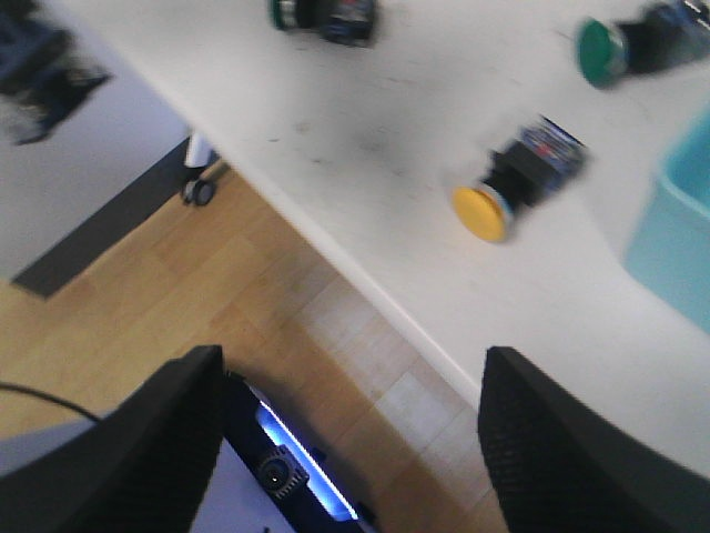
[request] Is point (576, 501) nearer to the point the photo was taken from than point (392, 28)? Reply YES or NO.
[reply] YES
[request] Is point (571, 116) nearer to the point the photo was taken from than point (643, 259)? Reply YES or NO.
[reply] NO
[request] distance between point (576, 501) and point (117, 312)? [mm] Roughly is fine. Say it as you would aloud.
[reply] one thousand two hundred seventeen millimetres
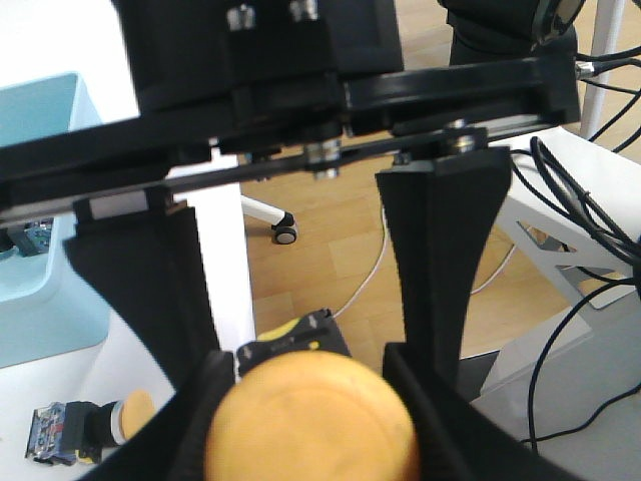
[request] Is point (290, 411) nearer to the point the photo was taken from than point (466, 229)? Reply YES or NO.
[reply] YES
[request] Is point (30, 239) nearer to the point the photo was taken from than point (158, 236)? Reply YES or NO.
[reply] NO
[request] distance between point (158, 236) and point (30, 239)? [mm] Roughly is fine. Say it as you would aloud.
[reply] three hundred fifty-eight millimetres
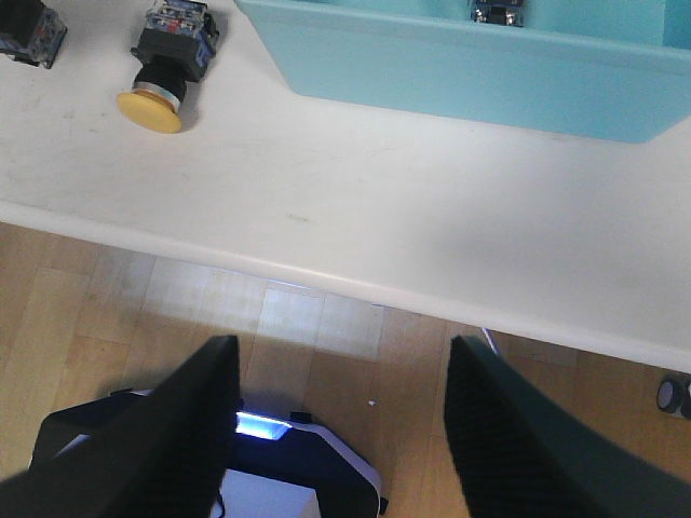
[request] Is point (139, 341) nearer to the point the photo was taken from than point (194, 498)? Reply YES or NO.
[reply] NO
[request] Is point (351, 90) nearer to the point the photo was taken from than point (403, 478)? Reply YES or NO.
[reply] YES
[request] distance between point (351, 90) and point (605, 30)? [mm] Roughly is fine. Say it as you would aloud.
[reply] one hundred fifty-eight millimetres
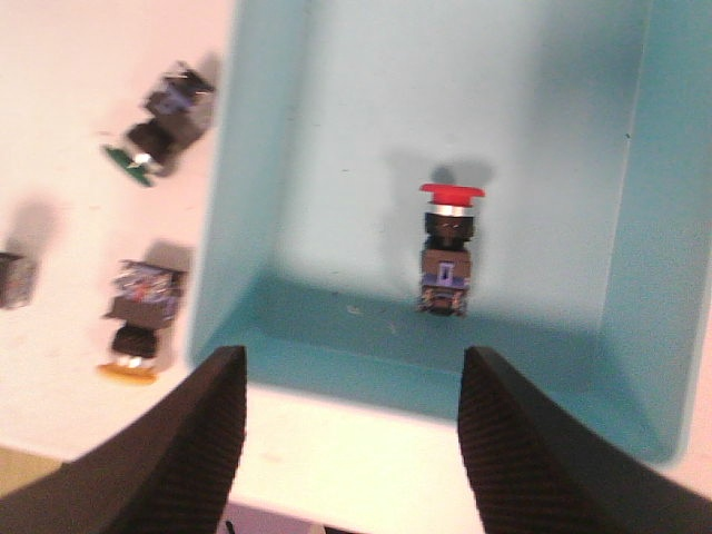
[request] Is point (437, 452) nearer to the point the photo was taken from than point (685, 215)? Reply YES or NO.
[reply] NO
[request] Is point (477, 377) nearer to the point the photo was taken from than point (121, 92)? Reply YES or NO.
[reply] YES
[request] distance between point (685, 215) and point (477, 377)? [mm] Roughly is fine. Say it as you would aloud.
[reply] two hundred twenty-three millimetres
